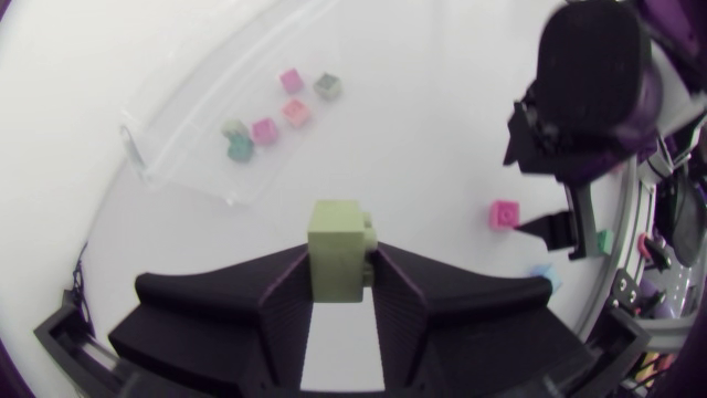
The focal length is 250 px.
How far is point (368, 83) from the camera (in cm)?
36.5
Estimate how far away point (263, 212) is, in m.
0.32
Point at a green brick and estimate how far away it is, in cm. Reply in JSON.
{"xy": [343, 239], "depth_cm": 8.7}
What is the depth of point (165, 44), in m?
0.40
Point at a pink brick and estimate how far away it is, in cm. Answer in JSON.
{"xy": [504, 219], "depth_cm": 23.4}
